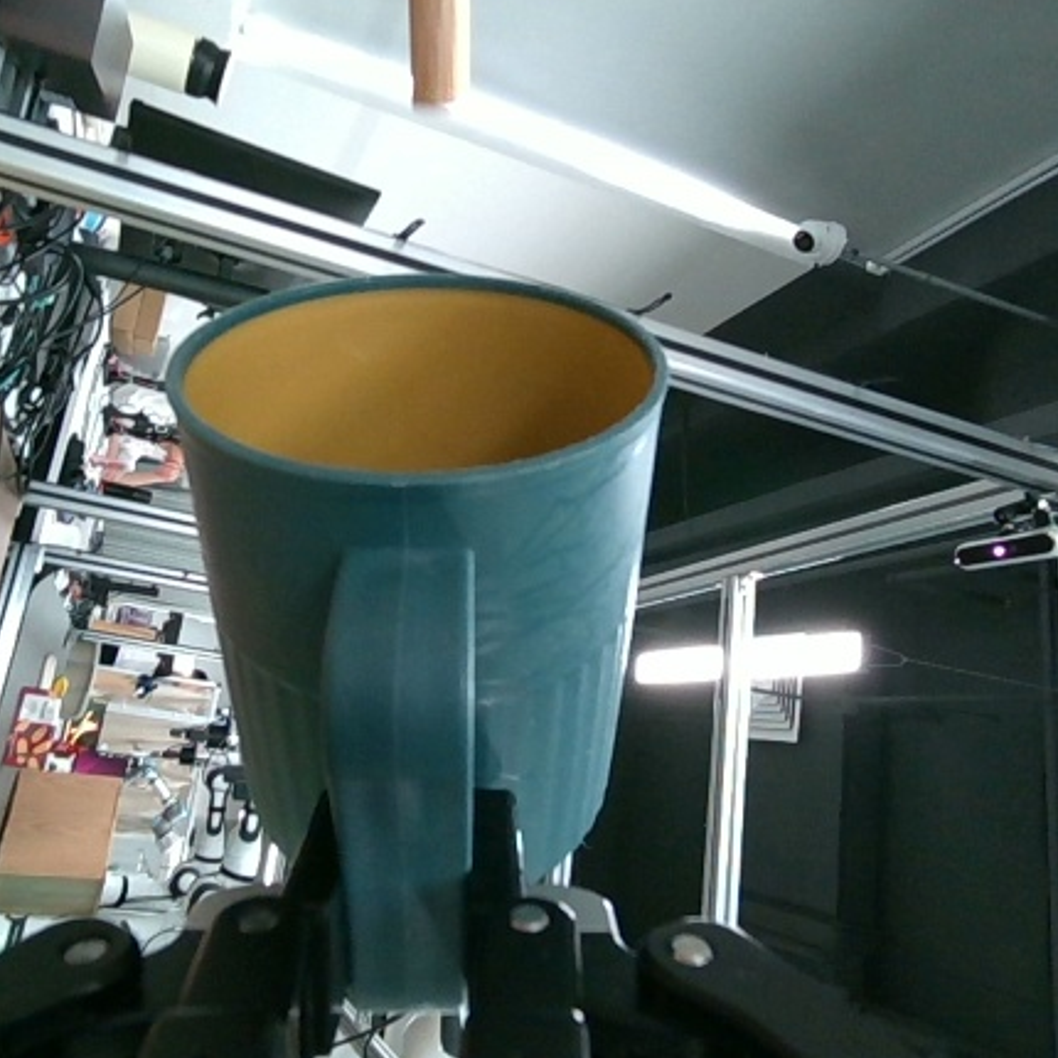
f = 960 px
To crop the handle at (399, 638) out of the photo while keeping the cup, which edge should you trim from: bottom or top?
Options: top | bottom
bottom
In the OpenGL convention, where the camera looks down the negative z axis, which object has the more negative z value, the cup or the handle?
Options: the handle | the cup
the cup
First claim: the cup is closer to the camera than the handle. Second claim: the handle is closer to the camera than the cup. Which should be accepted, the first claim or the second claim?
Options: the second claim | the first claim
the second claim
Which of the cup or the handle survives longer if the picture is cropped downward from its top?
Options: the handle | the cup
the handle
